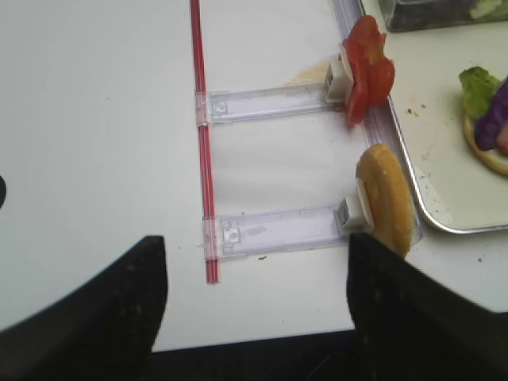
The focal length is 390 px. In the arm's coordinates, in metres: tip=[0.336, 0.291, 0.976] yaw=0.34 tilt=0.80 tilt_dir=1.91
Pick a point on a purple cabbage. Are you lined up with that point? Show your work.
Purple cabbage: at (489, 125)
Where the gripper would land if lowered straight down: (253, 315)
Offset right in the image ≈ 0.212 m
Offset up in the image ≈ 0.156 m
Image right, in the arm's axes = (cos(yaw), sin(yaw)) = (cos(0.34), sin(0.34)) = (0.943, 0.333)
Image up, in the arm's axes = (-sin(yaw), cos(yaw)) = (-0.333, 0.943)
Move = offset right × image right + offset up × image up = 0.212 × (0.943, 0.333) + 0.156 × (-0.333, 0.943) = (0.148, 0.218) m
New position = tip + move = (0.336, 0.291) + (0.148, 0.218) = (0.484, 0.509) m
Distance to move = √(0.148² + 0.218²) = 0.263 m
Lined up (within 0.02 m)? 0.263 ≥ 0.02, so no
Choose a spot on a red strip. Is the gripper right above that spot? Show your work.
Red strip: at (203, 128)
Where the gripper would land if lowered straight down: (253, 315)
Offset right in the image ≈ -0.049 m
Offset up in the image ≈ 0.179 m
Image right, in the arm's axes = (cos(yaw), sin(yaw)) = (cos(0.34), sin(0.34)) = (0.943, 0.333)
Image up, in the arm's axes = (-sin(yaw), cos(yaw)) = (-0.333, 0.943)
Move = offset right × image right + offset up × image up = -0.049 × (0.943, 0.333) + 0.179 × (-0.333, 0.943) = (-0.106, 0.152) m
New position = tip + move = (0.336, 0.291) + (-0.106, 0.152) = (0.230, 0.443) m
Distance to move = √((-0.106)² + 0.152²) = 0.185 m
Lined up (within 0.02 m)? 0.185 ≥ 0.02, so no
